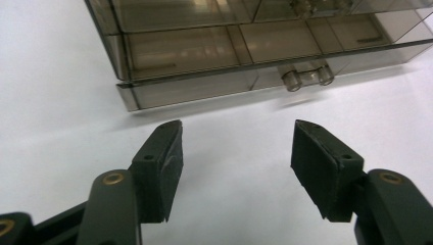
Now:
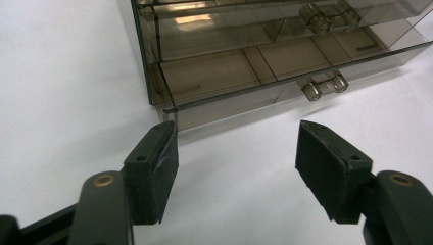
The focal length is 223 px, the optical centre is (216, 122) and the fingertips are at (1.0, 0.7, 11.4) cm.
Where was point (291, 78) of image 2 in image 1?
[269, 63]
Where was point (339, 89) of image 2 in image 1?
[324, 81]
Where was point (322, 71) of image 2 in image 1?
[305, 59]
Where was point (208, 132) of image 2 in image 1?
[175, 113]
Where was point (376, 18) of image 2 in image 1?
[386, 6]
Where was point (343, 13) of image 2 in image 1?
out of view
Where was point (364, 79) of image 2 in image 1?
[358, 73]
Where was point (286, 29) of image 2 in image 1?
[266, 7]
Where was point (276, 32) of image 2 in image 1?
[254, 10]
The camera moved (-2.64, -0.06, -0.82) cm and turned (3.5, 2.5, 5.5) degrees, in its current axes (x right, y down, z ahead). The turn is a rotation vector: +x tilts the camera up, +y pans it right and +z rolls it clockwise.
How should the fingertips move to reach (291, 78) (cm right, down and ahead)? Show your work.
Same point in image 1: (269, 63)
Lens distortion: small
Corrected for the turn = (269, 63) rotated by (-3.5, -2.5, -5.5) degrees = (253, 74)
Parallax in x = 253 - 291 = -38 px
Pixels from centre = 253 - 216 = 37 px
Depth = (focal length * move right - pixels from centre * move ahead) / parallax = (223 * (-2.64) - 37 * (-0.82)) / (-38) = (-588.72 - (-30.34)) / (-38) = -558.38 / (-38) = 14.7 cm
Right of the camera = (x - centre x) * depth / focal length = (291 - 216) * 14.7 / 223 = 4.9 cm
Down from the camera = (y - centre y) * depth / focal length = (78 - 122) * 14.7 / 223 = -2.9 cm
From the fingertips = (right, down, depth) - fingertips = (4.9, -2.9, 14.7) - (1.0, 0.7, 11.4) = (3.9, -3.6, 3.3) cm
Between the fingers? no
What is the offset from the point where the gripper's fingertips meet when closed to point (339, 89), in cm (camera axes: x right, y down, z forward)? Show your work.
Same point in image 1: (324, 81)
Lens distortion: small
Corrected for the turn = (324, 81) rotated by (-3.5, -2.5, -5.5) degrees = (308, 86)
Parallax in x = 308 - 339 = -31 px
Pixels from centre = 308 - 216 = 92 px
Depth = (focal length * move right - pixels from centre * move ahead) / parallax = (223 * (-2.64) - 92 * (-0.82)) / (-31) = (-588.72 - (-75.44)) / (-31) = -513.28 / (-31) = 16.6 cm
Right of the camera ≈ 9.3 cm
Down from the camera ≈ -2.5 cm
From the fingertips = (right, down, depth) - fingertips = (9.3, -2.5, 16.6) - (1.0, 0.7, 11.4) = (8.3, -3.2, 5.2) cm
Between the fingers? no
